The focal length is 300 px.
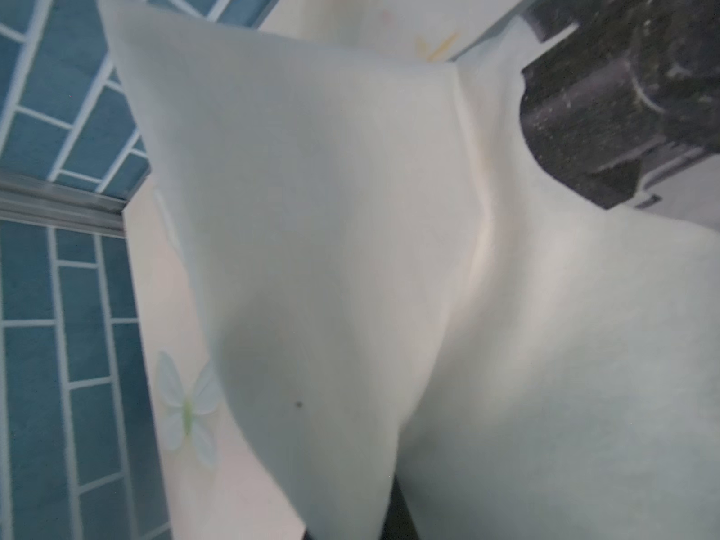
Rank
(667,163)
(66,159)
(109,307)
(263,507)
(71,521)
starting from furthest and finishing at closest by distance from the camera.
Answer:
(109,307)
(66,159)
(71,521)
(263,507)
(667,163)

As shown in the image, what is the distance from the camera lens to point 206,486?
0.229m

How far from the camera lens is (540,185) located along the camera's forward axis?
92 millimetres

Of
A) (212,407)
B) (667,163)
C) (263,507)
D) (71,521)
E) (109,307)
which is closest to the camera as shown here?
(667,163)

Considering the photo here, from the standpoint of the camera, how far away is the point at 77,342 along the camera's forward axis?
1.052 feet

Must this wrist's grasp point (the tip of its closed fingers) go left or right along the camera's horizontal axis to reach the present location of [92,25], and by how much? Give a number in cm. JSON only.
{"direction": "left", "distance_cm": 18.9}

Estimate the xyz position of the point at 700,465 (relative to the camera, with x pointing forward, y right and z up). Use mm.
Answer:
(68, 80, -42)

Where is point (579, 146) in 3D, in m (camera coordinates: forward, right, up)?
(0.086, 0.060, 0.031)

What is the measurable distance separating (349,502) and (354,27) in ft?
0.719

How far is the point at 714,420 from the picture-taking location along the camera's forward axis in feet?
0.225

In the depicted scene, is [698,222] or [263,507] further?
[263,507]

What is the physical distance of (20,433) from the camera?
0.260 meters

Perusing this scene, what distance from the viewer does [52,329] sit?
0.309 m

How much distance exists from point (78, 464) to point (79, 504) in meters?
0.033

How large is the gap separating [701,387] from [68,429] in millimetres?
444

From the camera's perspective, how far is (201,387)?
0.793ft

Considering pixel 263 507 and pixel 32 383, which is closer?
pixel 263 507

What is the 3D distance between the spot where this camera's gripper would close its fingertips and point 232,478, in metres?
0.177

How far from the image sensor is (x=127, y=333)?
36.0 centimetres

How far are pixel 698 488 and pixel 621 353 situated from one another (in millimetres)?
30

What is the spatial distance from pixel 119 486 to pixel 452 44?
449 mm

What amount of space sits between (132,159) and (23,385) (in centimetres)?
23.1

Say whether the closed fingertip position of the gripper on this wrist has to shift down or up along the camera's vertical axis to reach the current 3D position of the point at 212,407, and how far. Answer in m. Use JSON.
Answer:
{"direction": "down", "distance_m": 0.045}

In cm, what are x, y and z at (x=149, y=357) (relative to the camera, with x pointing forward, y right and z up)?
(29.0, -20.8, -8.1)

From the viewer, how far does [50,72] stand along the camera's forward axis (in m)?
0.244

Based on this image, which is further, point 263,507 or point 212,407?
point 212,407

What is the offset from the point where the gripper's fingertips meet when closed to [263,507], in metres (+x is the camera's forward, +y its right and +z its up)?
(0.104, -0.064, -0.093)
